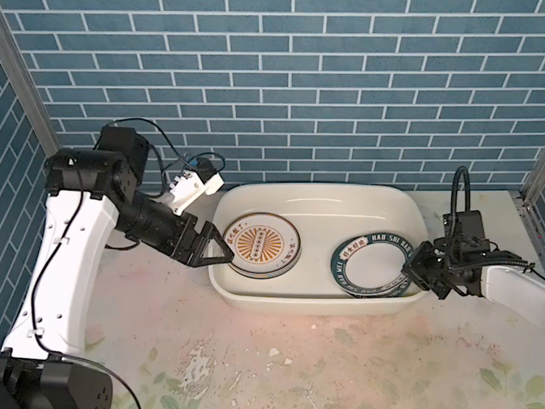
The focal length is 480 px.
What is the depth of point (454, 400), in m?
0.895
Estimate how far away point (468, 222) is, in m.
0.783
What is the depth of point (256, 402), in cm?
89.1
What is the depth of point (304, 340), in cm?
97.2
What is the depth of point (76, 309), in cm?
48.0
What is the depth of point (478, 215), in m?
0.787
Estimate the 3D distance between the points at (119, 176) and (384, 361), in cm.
64.4
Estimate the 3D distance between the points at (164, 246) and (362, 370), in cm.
49.1
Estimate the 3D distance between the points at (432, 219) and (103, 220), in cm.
87.8
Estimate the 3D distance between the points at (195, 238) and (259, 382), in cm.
39.4
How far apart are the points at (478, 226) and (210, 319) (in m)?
0.559
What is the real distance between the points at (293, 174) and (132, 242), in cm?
63.8
